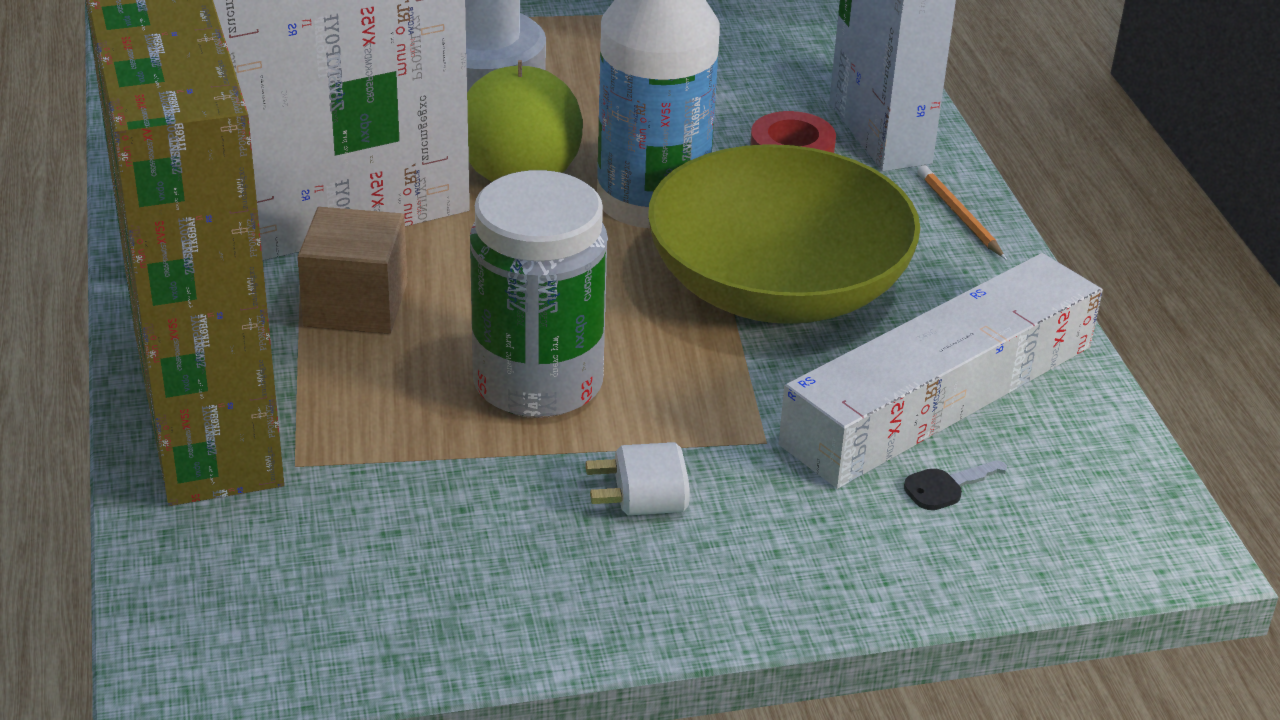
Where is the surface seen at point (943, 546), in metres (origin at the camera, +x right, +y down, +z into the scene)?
(0.149, 0.092, 1.002)

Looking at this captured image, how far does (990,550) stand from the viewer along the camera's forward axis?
100.1cm

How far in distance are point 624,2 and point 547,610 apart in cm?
37.4

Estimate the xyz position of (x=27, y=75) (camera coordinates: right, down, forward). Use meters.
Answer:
(-0.860, -0.399, 2.866)

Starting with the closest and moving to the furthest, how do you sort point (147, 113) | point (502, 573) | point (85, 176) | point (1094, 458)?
point (147, 113) < point (502, 573) < point (1094, 458) < point (85, 176)

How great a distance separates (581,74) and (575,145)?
0.483ft

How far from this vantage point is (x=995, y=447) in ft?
3.49

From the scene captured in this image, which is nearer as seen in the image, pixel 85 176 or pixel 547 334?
pixel 547 334

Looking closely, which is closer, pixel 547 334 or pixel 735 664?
pixel 735 664

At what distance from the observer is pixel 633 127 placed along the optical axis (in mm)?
1175

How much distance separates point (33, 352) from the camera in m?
2.37

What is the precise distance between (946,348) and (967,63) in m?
1.99

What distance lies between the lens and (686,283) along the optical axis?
1.12m

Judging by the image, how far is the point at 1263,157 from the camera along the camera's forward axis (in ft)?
8.38

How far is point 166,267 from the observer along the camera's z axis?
3.028 feet

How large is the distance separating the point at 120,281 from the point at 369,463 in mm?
218

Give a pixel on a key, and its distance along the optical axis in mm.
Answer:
(945, 485), 1033 mm

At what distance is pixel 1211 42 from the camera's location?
2655 mm

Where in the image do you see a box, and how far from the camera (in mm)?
(189, 243), 919 mm
